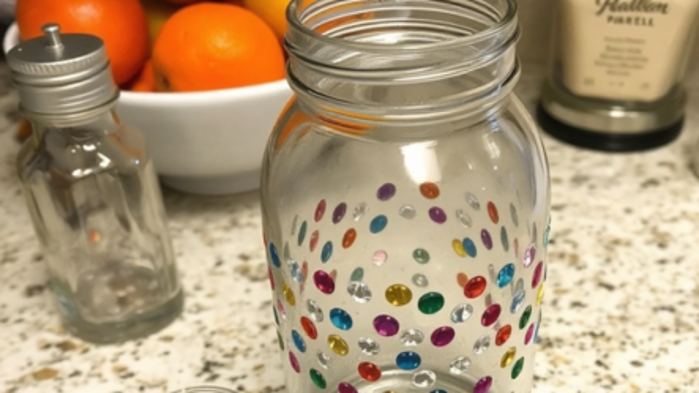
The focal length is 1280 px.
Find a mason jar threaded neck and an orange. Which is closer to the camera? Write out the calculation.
Mason jar threaded neck: pixel (403, 44), depth ≈ 44.5 cm
Orange: pixel (87, 11), depth ≈ 60.6 cm
Comparison: 44.5 < 60.6
Closer to the camera: mason jar threaded neck
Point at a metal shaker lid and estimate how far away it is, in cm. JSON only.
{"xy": [62, 73], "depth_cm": 51.1}
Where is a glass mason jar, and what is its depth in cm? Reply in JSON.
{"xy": [404, 242], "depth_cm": 51.6}
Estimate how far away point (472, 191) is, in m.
0.488
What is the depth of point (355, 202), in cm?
49.9
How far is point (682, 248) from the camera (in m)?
0.637
